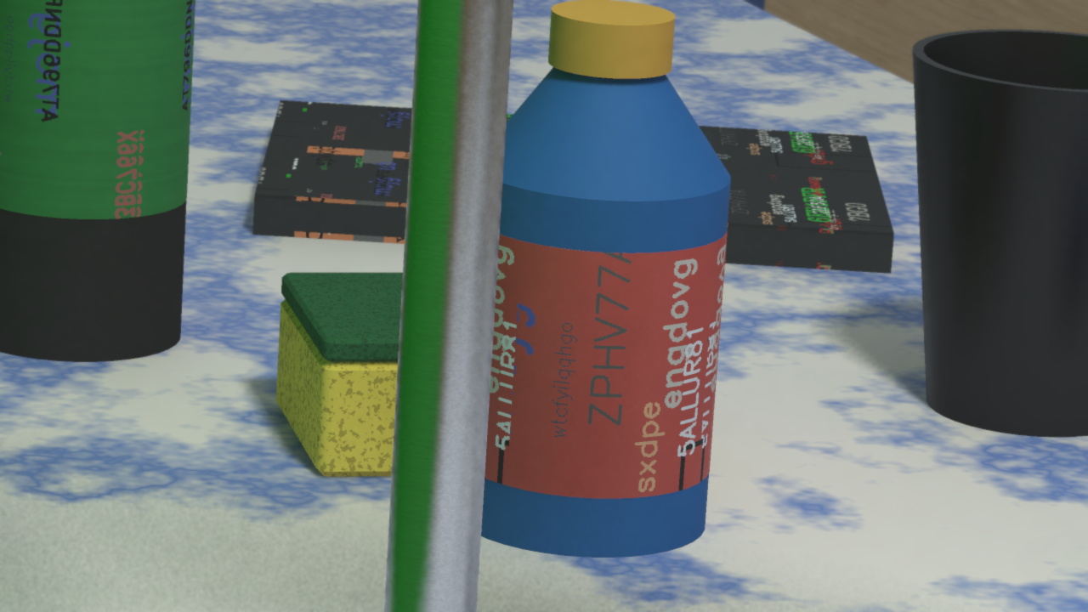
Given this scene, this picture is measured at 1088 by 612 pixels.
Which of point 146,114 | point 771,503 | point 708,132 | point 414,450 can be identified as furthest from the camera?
point 708,132

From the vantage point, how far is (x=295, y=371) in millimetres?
1202

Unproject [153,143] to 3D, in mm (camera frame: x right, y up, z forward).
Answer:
(-105, 44, 1254)

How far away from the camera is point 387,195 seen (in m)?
1.413

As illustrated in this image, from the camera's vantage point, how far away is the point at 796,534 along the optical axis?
1.152 m

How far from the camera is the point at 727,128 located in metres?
1.532

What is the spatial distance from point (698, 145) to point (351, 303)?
0.123 metres

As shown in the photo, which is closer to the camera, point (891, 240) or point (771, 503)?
point (771, 503)

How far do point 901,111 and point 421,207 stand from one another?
0.775m

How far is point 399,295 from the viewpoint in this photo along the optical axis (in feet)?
3.962

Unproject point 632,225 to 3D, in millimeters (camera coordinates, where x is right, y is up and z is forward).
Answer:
(21, 19, 1103)

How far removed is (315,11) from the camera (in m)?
1.739

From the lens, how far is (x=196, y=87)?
1.601 m

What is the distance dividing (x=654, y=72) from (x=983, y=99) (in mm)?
139

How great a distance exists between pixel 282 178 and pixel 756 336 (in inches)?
7.00

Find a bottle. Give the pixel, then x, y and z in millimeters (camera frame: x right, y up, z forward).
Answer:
[605,298], at (15, 2, 1107)

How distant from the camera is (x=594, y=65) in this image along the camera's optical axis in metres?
1.109

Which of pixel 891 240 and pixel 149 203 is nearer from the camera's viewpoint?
pixel 149 203
